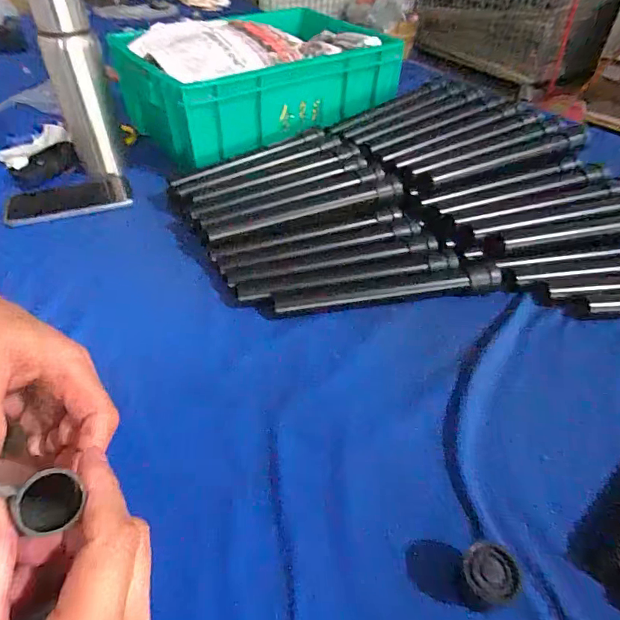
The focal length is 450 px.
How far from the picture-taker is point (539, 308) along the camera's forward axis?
0.471 m

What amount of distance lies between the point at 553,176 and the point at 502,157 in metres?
0.070

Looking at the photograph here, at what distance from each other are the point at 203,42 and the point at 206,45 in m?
0.010

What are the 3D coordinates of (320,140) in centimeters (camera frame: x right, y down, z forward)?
(1.6, -24.6, 65.1)

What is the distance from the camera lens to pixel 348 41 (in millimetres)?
726

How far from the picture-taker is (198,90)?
567 mm

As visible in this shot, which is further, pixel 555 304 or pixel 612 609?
pixel 555 304

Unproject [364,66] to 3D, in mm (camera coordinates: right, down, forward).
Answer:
(84, -380, 698)

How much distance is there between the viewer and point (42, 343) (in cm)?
25.7

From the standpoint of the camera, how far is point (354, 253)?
1.693 feet

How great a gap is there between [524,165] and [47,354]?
0.585 m

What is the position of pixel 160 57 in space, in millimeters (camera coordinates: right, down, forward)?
(-205, -346, 613)

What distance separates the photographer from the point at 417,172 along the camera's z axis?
22.78 inches

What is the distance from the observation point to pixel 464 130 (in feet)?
2.105

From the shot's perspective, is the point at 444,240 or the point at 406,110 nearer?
the point at 444,240

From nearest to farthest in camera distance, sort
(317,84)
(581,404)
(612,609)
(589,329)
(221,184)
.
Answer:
(612,609), (581,404), (589,329), (221,184), (317,84)

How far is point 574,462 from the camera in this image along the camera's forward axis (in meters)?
0.361

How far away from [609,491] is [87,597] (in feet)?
1.189

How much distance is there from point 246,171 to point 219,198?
0.069 meters

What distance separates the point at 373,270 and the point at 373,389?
14.4cm

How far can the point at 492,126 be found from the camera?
0.641 metres

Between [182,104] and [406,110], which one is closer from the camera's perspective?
[182,104]

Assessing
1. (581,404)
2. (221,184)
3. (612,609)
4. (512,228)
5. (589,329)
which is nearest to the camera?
(612,609)
